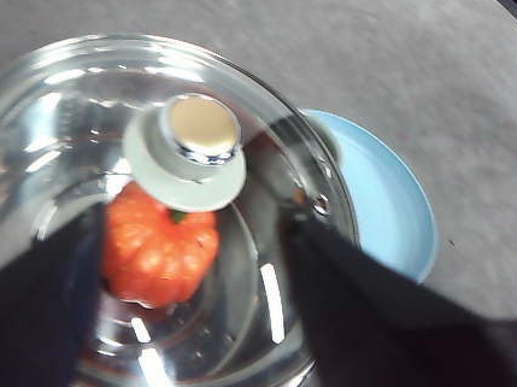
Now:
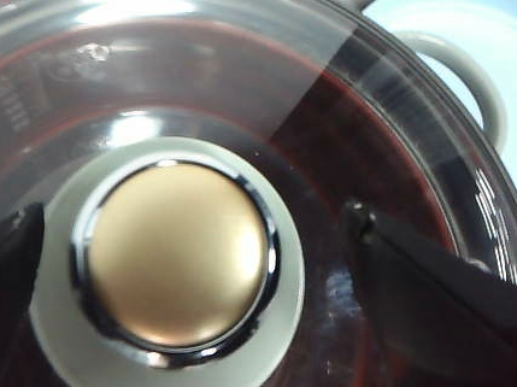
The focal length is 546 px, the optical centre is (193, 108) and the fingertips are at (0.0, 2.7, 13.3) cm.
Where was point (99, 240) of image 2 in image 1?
[173, 116]
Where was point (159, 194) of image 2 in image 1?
[195, 107]
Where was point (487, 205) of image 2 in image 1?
[327, 176]
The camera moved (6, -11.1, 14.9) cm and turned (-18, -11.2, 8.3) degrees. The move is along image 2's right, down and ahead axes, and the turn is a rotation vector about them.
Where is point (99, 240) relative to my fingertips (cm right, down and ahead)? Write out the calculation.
Same point in image 1: (173, 116)
Lens distortion: small
With the camera's turn undone = (173, 116) rotated by (18, 11.2, -8.3) degrees = (271, -67)
Shift in y = -67 − 240 = -307 px
Pixels from centre = -67 − 108 = -175 px
Depth = (focal length × move down − pixels from centre × move ahead) ÷ shift = (546 × (-11.1) − (-175) × 14.9) ÷ (-307) = (-6060.6 − (-2607.5)) ÷ (-307) = -3453.1 ÷ (-307) = 11.2 cm
Right of the camera = (x − centre x) × depth ÷ focal length = (99 − 193) × 11.2 ÷ 546 = -1.9 cm
Down from the camera = (y − centre y) × depth ÷ focal length = (240 − 108) × 11.2 ÷ 546 = 2.7 cm
Offset = (right, down, depth) − fingertips = (-1.9, 2.7, 11.2) − (0.0, 2.7, 13.3) = (-1.9, 0.0, -2.1) cm
Between the fingers? yes
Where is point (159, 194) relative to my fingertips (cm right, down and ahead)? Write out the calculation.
Same point in image 1: (195, 107)
Lens distortion: small
With the camera's turn undone = (195, 107) rotated by (18, 11.2, -8.3) degrees = (293, -81)
Shift in y = -81 − 194 = -275 px
Pixels from centre = -81 − 108 = -189 px
Depth = (focal length × move down − pixels from centre × move ahead) ÷ shift = (546 × (-11.1) − (-189) × 14.9) ÷ (-275) = (-6060.6 − (-2816.1)) ÷ (-275) = -3244.5 ÷ (-275) = 11.8 cm
Right of the camera = (x − centre x) × depth ÷ focal length = (159 − 193) × 11.8 ÷ 546 = -0.7 cm
Down from the camera = (y − centre y) × depth ÷ focal length = (194 − 108) × 11.8 ÷ 546 = 1.9 cm
Offset = (right, down, depth) − fingertips = (-0.7, 1.9, 11.8) − (0.0, 2.7, 13.3) = (-0.7, -0.8, -1.5) cm
Between the fingers? maybe
